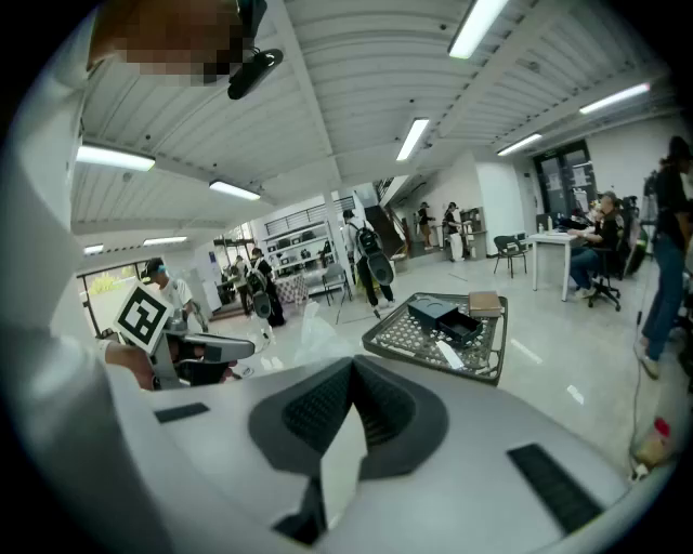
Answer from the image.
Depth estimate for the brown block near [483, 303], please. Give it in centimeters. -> 69.4 centimeters
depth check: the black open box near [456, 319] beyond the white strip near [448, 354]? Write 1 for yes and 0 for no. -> 1
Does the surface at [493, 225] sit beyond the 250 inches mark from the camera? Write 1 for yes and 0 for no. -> 0
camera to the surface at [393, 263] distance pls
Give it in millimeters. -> 4232 millimeters
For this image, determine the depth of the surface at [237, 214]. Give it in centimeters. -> 422.8 centimeters
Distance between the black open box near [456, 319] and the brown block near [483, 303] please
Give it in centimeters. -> 17.0 centimeters
